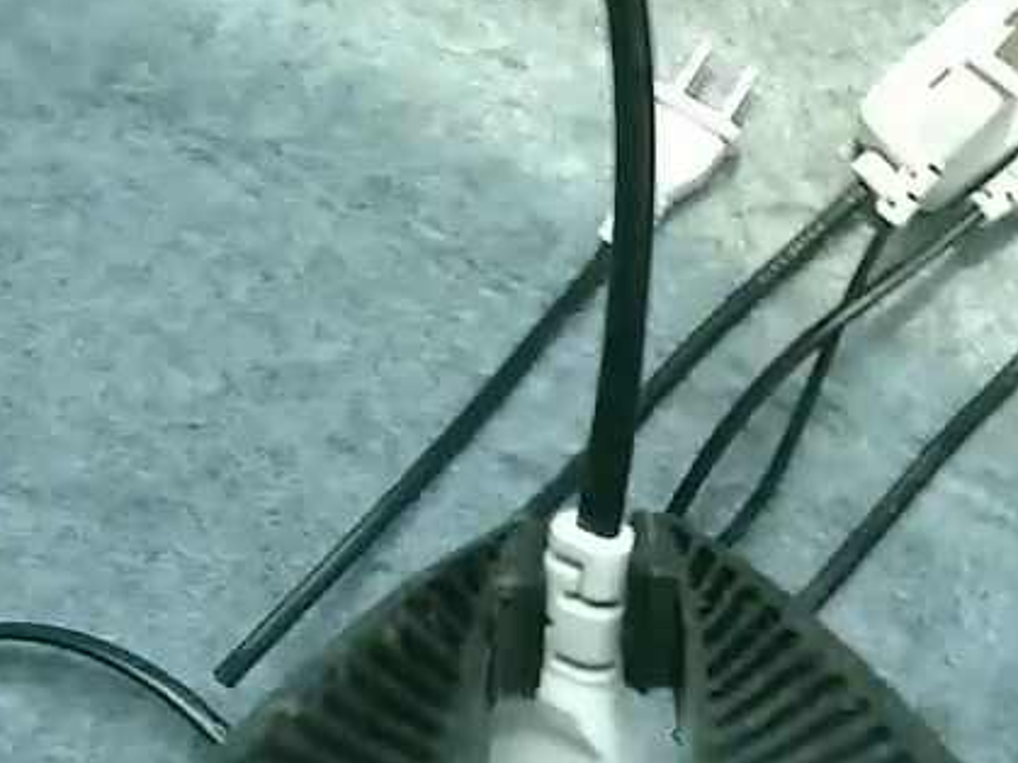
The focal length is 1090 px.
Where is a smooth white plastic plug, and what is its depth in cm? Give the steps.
Position in the image: (1009, 57)
Endpoints: (916, 44), (1011, 155)
Size in the image = √((1011 - 916)² + (155 - 44)²) = 146 px
True size ≈ 3.2 cm
Depth = focal length · true size / size in the image = 1090 · 3.2 / 146 = 23.9 cm
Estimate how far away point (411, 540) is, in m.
0.251
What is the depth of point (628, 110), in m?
0.118
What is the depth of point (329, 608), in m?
0.250
